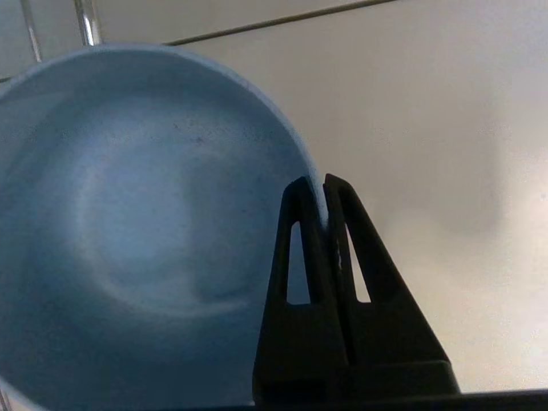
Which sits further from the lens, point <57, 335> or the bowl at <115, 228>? the bowl at <115, 228>
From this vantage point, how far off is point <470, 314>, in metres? 0.223 m
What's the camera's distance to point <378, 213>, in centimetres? 23.4 cm
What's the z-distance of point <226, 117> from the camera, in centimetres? 16.8 cm
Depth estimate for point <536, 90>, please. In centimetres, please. 17.7 cm
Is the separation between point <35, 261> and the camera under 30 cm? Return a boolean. true
